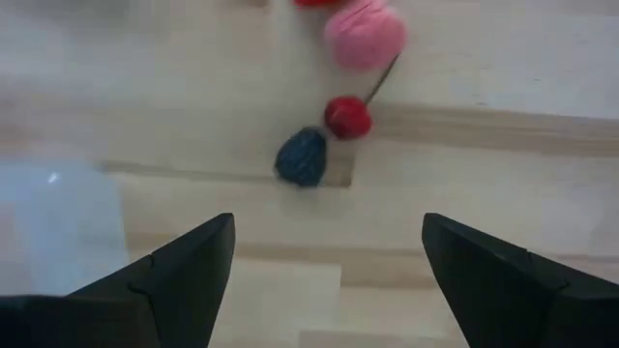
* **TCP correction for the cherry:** right by 0.6 centimeters, up by 3.2 centimeters
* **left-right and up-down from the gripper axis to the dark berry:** left by 1.4 centimeters, up by 1.4 centimeters
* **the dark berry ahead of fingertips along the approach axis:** 3.7 centimeters
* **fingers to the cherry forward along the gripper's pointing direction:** 3.7 centimeters
